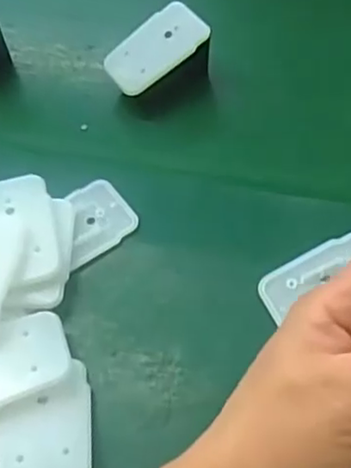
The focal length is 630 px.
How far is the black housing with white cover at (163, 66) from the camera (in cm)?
42.2
